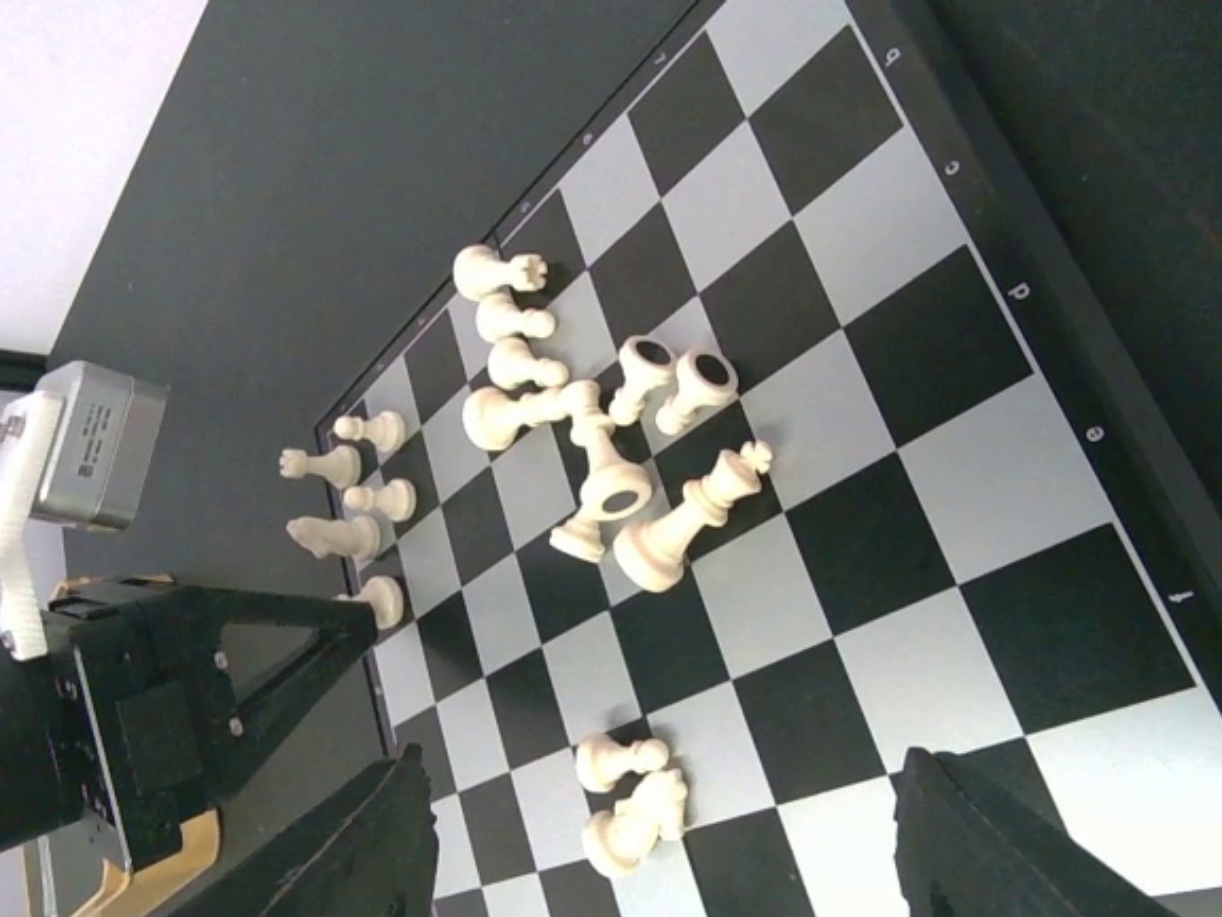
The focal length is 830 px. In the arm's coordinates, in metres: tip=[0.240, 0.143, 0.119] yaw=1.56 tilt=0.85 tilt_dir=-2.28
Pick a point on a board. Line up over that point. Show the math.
Board: pixel (953, 572)
Going straight down, the gripper lands at: (975, 693)
Gap right in the picture ≈ -0.003 m
Gap up in the picture ≈ 0.025 m
Picture right, in the arm's axes = (cos(yaw), sin(yaw)) = (cos(1.56), sin(1.56)) = (0.011, 1.000)
Picture up, in the arm's axes = (-sin(yaw), cos(yaw)) = (-1.000, 0.011)
Move = gap right × picture right + gap up × picture up = -0.003 × (0.011, 1.000) + 0.025 × (-1.000, 0.011) = (-0.025, -0.003) m
Goal = tip + move = (0.240, 0.143) + (-0.025, -0.003) = (0.215, 0.140) m
Length of the move = √((-0.025)² + (-0.003)²) = 0.025 m
Lined up already (within 0.02 m)? 0.025 ≥ 0.02, so no
